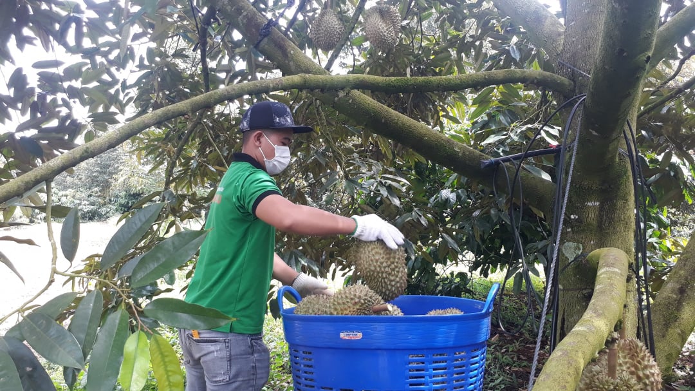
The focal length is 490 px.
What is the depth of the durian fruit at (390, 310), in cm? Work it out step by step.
Endpoints: (374, 307), (400, 308)
True size ≈ 7.9 cm
Size in pixels = √((400 − 374)² + (308 − 307)²) = 26 px
Depth = focal length × true size ÷ size in pixels = 490 × 7.9 ÷ 26 = 148.9 cm
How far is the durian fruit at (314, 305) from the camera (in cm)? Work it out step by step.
Endpoints: (296, 304), (329, 304)
True size ≈ 10.3 cm
Size in pixels = 329 − 296 = 33 px
Depth = focal length × true size ÷ size in pixels = 490 × 10.3 ÷ 33 = 152.9 cm
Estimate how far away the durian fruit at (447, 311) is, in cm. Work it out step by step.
Endpoints: (426, 313), (463, 312)
True size ≈ 11.4 cm
Size in pixels = √((463 − 426)² + (313 − 312)²) = 37 px
Depth = focal length × true size ÷ size in pixels = 490 × 11.4 ÷ 37 = 151.0 cm
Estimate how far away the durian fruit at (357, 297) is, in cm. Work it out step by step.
Endpoints: (328, 307), (386, 307)
True size ≈ 18.0 cm
Size in pixels = 386 − 328 = 58 px
Depth = focal length × true size ÷ size in pixels = 490 × 18.0 ÷ 58 = 152.1 cm
